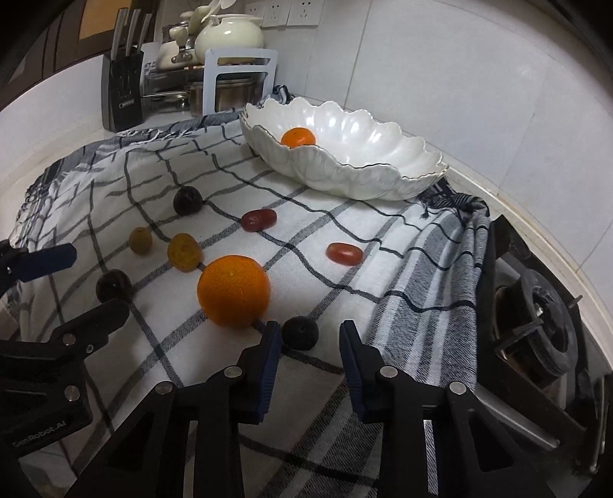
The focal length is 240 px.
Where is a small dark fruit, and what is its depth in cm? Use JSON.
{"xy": [300, 332], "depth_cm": 13.4}
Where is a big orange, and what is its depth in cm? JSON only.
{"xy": [234, 290], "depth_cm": 12.3}
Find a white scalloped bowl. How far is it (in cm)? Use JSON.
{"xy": [368, 180], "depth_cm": 19.9}
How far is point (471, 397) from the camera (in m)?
0.055
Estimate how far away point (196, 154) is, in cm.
28.6
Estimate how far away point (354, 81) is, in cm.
35.4
